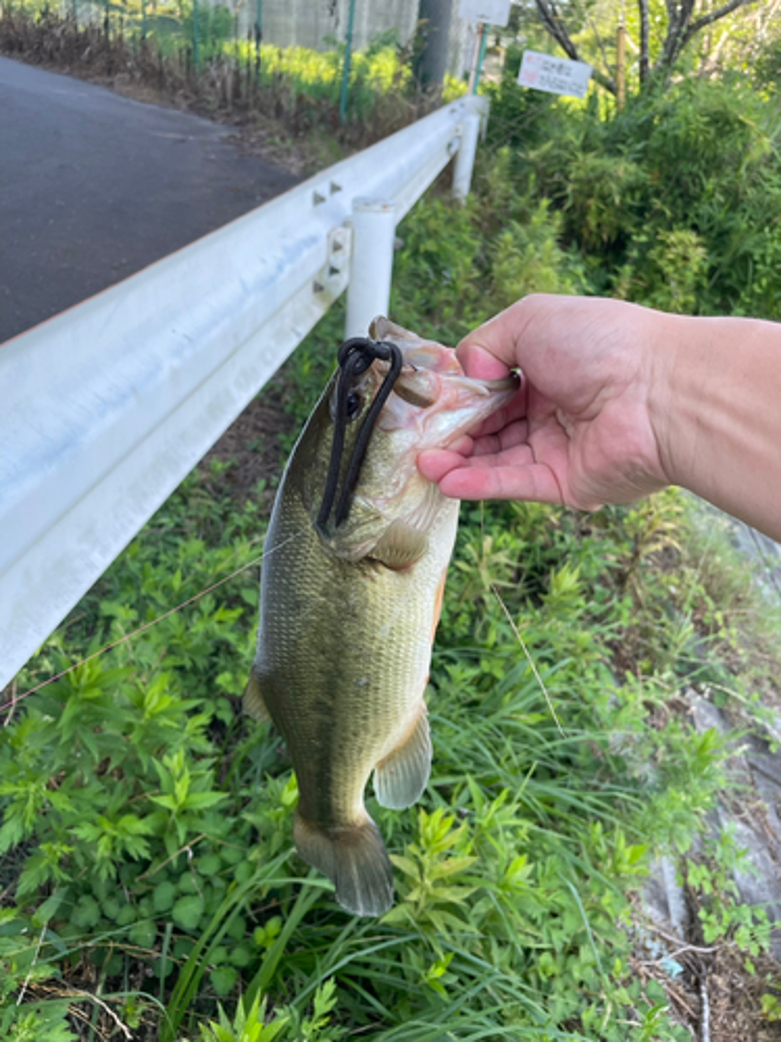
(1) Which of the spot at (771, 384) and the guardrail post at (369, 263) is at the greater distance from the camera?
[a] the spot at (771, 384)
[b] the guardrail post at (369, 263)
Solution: b
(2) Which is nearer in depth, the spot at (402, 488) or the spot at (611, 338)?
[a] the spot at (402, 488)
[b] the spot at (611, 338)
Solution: a
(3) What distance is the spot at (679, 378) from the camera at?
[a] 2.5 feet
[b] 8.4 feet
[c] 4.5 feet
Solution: c
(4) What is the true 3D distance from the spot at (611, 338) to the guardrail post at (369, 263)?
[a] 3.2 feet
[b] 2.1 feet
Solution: a
